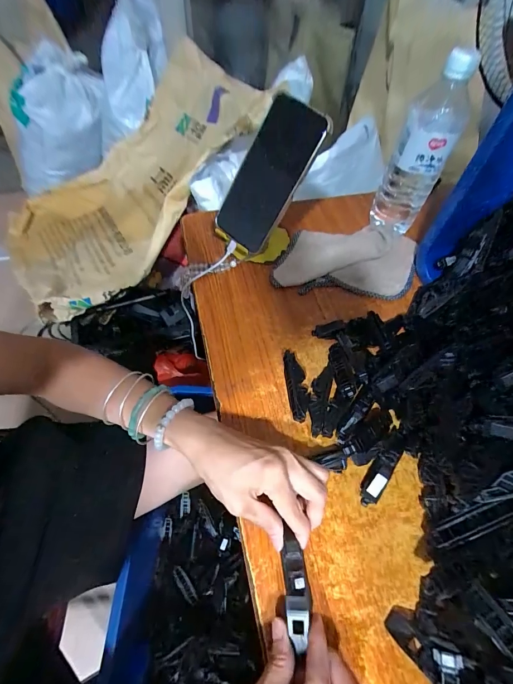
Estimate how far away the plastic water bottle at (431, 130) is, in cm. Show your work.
Endpoints: (475, 49), (381, 231)
True span ~ 27.6 cm
Span in the image = sqrt((475 - 381)**2 + (231 - 49)**2) = 205 px
Focal length ~ 320 px
Depth = focal length * true span / span in the image = 320 * 27.6 / 205 = 43.1 cm
